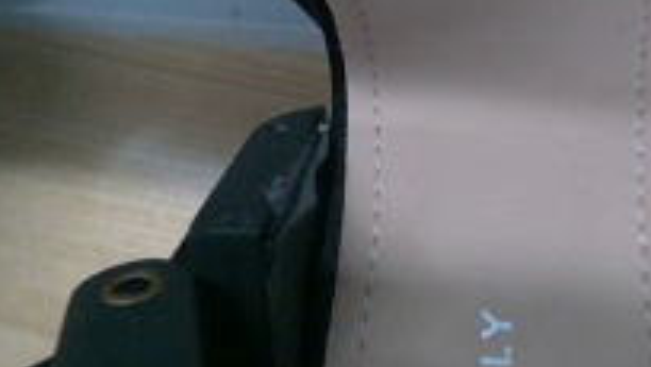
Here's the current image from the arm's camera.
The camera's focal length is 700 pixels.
Estimate the real-world distance between the matching sandal near column 512, row 23 and point column 27, row 288.
A: 4.0 in
B: 5.7 in
C: 8.3 in
B
How far does the camera sit from the matching sandal near column 512, row 23?
A: 3.2 in
B: 5.8 in
A
Estimate depth: point column 477, row 349.
A: 6.7 in
B: 10.5 in
C: 4.3 in
D: 2.8 in
D
Estimate how far from the lens point column 620, row 97 is.
A: 6.3 in
B: 2.1 in
C: 4.4 in
D: 3.0 in
D
depth of point column 547, row 157
A: 6.5 in
B: 3.0 in
B
How much distance separates the camera from point column 234, row 285?
A: 4.1 in
B: 1.9 in
C: 2.8 in
D: 1.3 in
C
Please estimate how far point column 470, row 49 lies from point column 212, row 30.
A: 4.0 in
B: 6.6 in
A
What's the camera depth reading for point column 27, row 288?
A: 1.6 in
B: 3.5 in
C: 7.3 in
C
